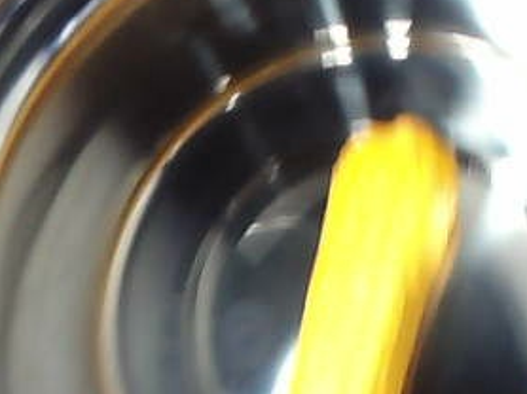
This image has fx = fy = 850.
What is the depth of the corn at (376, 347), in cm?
25.6
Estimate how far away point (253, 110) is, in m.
0.308
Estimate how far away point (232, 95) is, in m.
0.302
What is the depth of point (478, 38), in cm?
27.6
